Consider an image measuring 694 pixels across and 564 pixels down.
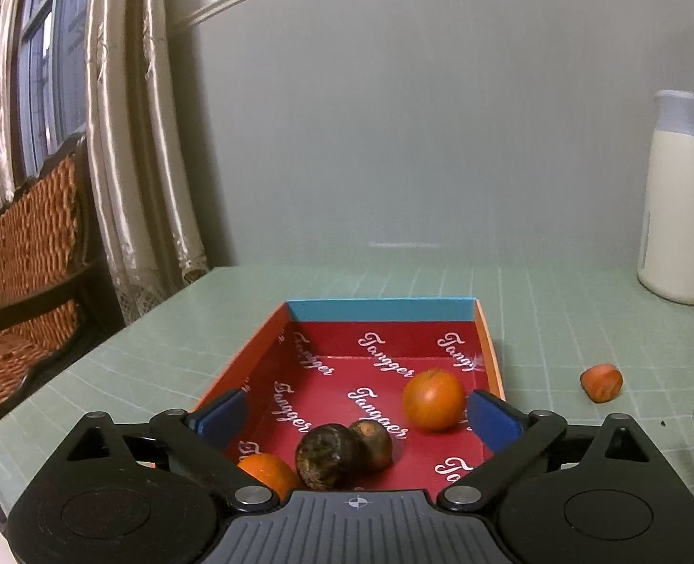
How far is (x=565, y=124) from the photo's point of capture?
0.405m

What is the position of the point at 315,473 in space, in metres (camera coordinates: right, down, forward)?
(-0.017, 0.100, 0.168)

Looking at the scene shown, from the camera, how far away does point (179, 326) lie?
432 mm

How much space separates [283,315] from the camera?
1.010ft

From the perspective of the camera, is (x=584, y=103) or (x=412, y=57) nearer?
(x=584, y=103)

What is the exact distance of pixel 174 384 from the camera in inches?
12.16

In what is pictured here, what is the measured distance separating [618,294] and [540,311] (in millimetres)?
133

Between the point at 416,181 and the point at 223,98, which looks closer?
the point at 416,181

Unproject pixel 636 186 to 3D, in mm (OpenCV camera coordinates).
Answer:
(426, -152, 384)

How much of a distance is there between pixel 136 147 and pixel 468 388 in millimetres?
698

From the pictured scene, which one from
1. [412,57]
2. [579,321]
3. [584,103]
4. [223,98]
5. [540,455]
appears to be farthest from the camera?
[223,98]

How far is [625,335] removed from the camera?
0.279m

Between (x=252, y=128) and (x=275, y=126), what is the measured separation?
0.173ft

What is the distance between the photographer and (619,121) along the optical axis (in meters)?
0.364

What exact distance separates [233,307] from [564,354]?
40.4 cm

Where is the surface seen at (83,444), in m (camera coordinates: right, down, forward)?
(-0.070, 0.041, 0.067)

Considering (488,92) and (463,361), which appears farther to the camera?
(488,92)

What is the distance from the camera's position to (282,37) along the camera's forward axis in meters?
0.512

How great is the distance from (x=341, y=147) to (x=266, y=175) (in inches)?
6.25

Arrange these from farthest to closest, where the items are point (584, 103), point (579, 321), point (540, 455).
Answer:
1. point (584, 103)
2. point (579, 321)
3. point (540, 455)

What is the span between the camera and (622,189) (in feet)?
1.305

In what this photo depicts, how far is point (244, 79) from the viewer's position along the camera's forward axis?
0.569 metres

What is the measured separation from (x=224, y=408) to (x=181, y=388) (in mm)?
229
